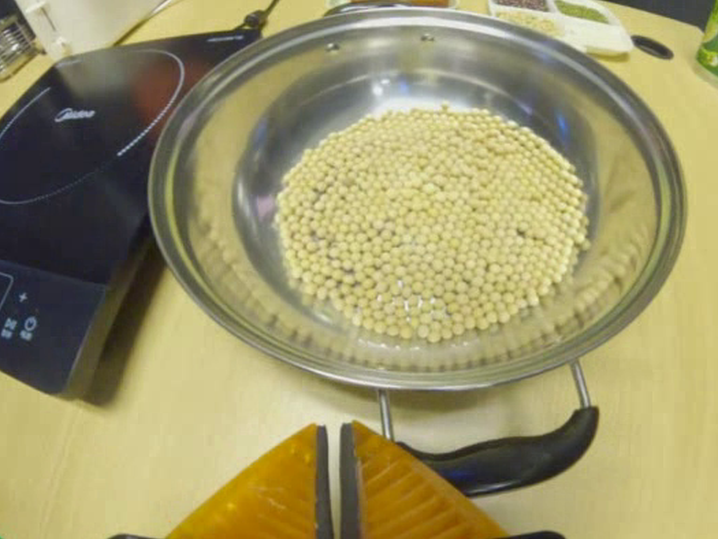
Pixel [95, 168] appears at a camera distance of 24.4 centimeters.
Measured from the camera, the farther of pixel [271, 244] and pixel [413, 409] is pixel [271, 244].
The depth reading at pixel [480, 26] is 25.3 centimeters.
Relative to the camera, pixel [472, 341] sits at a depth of 20.6 centimeters.
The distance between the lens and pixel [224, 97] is 23.8 centimeters.
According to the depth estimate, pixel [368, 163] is 27.0 centimeters from the camera.
